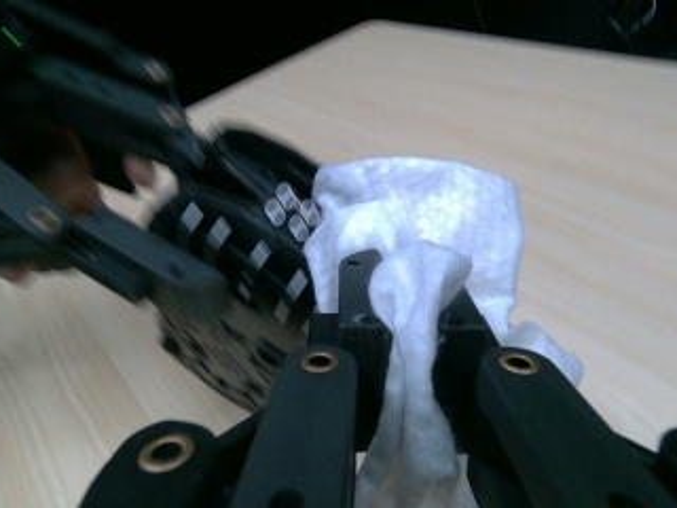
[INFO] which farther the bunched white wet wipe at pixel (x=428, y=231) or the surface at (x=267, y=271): the surface at (x=267, y=271)
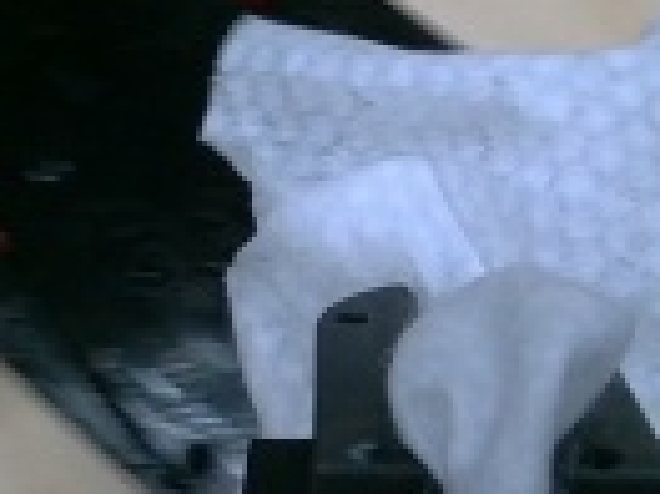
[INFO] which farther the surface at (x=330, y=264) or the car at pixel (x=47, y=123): the car at pixel (x=47, y=123)
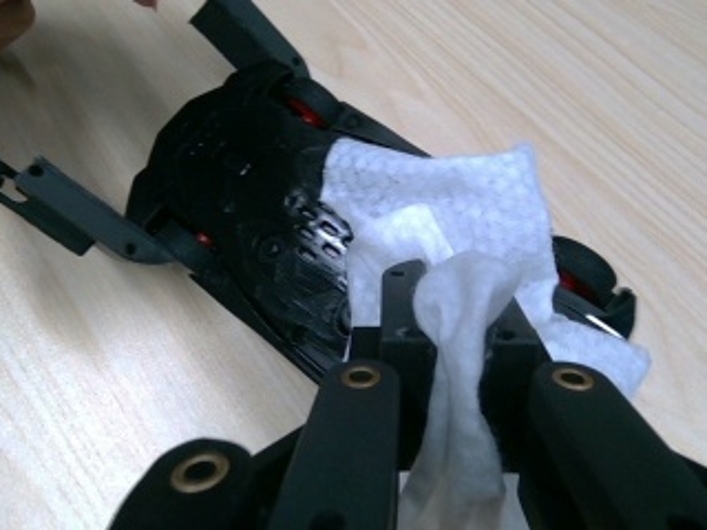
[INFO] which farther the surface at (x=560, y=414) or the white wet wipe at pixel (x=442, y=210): the white wet wipe at pixel (x=442, y=210)
